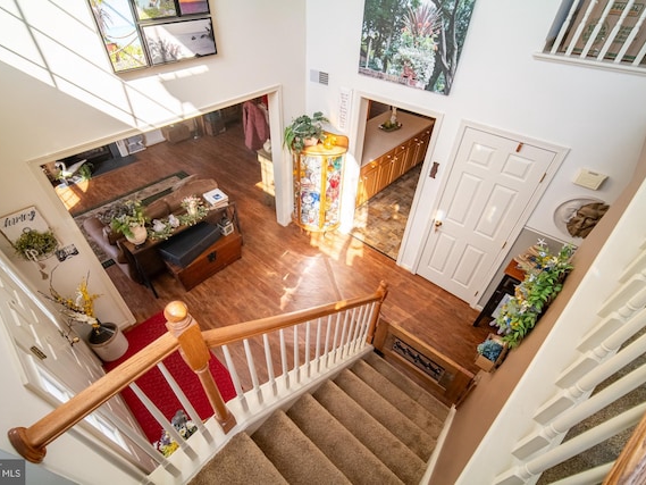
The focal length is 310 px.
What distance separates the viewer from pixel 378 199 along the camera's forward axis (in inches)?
233

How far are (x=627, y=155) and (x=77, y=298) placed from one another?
492 centimetres

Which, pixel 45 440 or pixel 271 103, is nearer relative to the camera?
pixel 45 440

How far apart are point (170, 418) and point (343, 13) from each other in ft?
14.8

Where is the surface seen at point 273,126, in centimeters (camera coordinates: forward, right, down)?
(424, -69, -157)

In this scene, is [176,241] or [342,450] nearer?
[342,450]

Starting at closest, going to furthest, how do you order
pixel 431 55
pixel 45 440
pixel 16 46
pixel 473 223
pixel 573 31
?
pixel 45 440 → pixel 16 46 → pixel 573 31 → pixel 431 55 → pixel 473 223

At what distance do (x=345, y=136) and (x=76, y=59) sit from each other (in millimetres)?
2873

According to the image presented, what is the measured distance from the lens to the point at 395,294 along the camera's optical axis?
4.23 meters

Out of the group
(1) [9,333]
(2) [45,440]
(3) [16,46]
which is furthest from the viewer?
(3) [16,46]

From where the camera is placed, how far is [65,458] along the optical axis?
0.96 meters

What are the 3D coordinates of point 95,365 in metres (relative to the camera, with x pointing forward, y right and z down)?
(3.03, -2.26, 1.22)

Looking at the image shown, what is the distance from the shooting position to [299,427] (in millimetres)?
2097

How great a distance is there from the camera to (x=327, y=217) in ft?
15.9

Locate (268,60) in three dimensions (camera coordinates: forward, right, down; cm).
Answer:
(359, -63, -209)

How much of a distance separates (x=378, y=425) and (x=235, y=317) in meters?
2.22

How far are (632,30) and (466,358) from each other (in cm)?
310

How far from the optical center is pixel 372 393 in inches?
105

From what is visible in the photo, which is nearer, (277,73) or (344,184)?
(277,73)

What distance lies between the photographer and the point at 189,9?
2.72 m

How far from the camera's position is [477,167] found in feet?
10.9

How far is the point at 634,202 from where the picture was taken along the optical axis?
131 cm

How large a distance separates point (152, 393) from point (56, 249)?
1.70m
